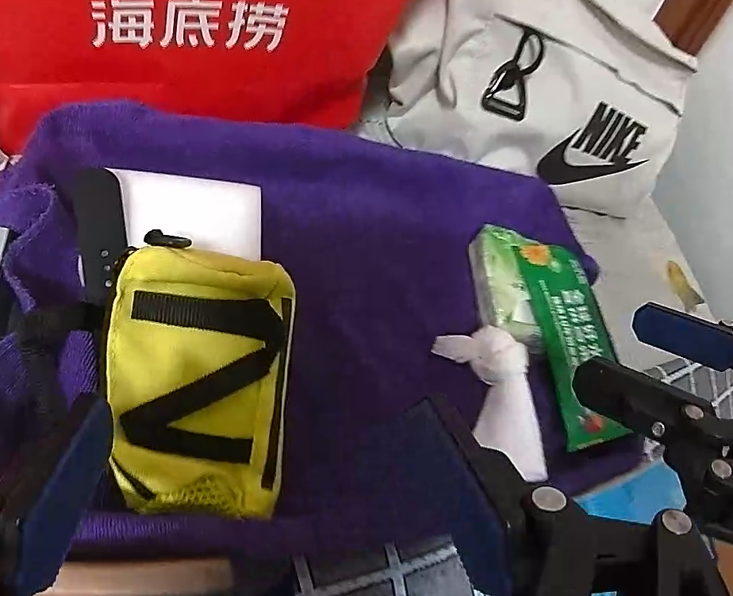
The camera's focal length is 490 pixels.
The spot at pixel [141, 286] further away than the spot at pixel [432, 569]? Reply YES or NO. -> NO.
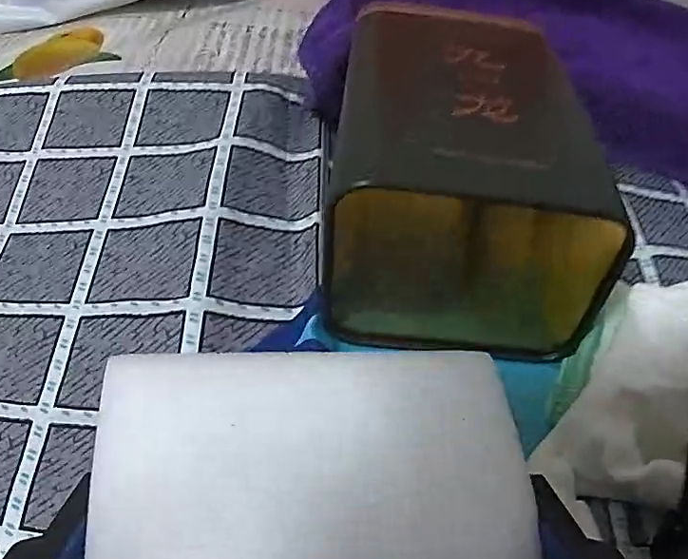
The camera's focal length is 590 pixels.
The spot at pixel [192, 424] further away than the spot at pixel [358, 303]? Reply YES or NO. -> NO.
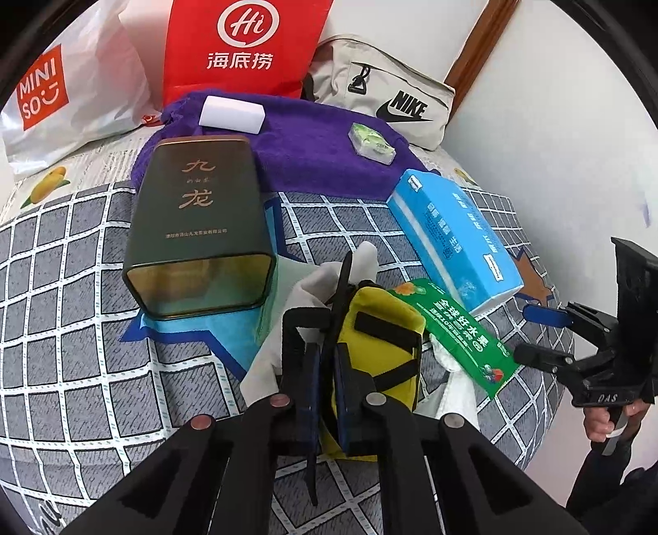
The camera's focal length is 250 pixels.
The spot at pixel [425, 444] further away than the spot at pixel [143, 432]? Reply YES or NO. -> NO.
